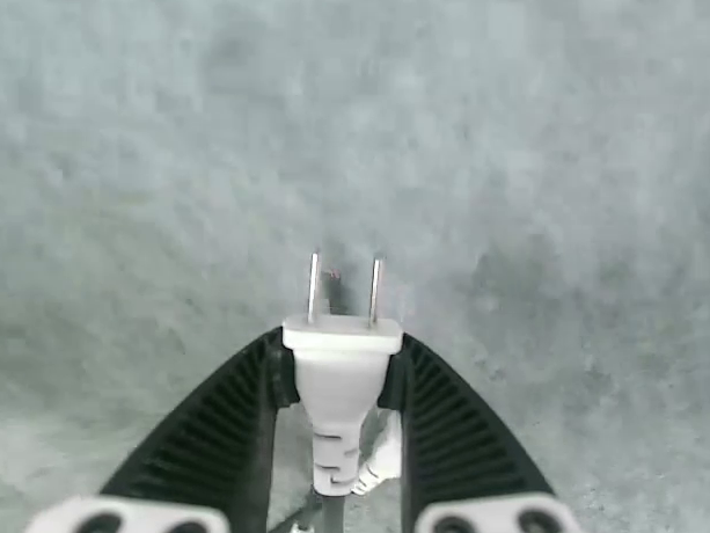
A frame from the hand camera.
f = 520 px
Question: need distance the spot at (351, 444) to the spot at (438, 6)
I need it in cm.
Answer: 11.4 cm

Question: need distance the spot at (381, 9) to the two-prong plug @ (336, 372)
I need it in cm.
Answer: 9.3 cm

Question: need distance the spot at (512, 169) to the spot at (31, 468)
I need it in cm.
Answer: 24.3 cm

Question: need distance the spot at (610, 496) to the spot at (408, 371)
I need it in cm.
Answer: 14.5 cm

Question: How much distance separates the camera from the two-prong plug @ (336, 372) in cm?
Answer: 12.4 cm

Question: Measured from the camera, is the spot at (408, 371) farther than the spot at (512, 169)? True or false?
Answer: false

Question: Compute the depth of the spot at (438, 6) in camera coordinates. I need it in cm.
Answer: 13.3 cm

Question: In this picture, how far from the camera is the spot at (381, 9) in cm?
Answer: 13.5 cm

